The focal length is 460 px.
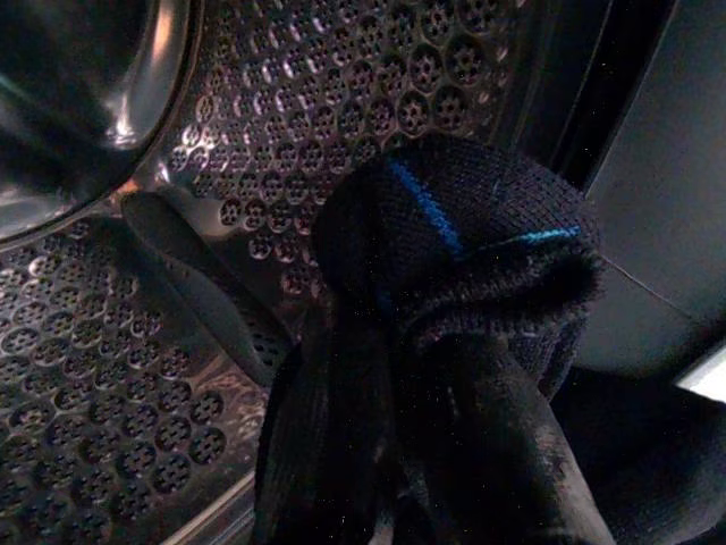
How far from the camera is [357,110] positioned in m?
0.336

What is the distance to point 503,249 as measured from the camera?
0.213 feet

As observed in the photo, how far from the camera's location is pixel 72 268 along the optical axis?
415mm

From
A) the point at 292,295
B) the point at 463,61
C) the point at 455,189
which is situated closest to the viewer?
the point at 455,189

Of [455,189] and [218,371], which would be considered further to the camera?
[218,371]

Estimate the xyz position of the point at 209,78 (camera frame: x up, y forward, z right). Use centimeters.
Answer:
(18.4, 43.9, -15.2)

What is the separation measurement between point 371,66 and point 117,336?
0.292 m

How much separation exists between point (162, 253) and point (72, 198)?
15.6cm

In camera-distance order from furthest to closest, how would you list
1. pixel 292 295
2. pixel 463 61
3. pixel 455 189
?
pixel 292 295 → pixel 463 61 → pixel 455 189

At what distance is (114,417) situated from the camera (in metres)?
0.340

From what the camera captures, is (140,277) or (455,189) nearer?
(455,189)

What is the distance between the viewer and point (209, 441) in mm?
323

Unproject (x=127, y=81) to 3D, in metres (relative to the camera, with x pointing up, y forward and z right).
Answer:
(0.184, 0.441, -0.232)

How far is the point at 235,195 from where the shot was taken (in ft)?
1.327

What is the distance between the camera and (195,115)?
451mm

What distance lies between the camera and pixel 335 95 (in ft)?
1.136

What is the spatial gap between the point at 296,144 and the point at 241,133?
7.4 centimetres

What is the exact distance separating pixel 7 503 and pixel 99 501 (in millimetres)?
53

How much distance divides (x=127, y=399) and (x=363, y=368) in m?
0.350

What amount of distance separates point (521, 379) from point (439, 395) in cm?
1.1

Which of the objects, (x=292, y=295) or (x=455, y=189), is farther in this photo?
(x=292, y=295)

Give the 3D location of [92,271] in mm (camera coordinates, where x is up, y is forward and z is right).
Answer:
(0, 410, -247)

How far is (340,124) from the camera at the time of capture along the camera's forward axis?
34.5cm
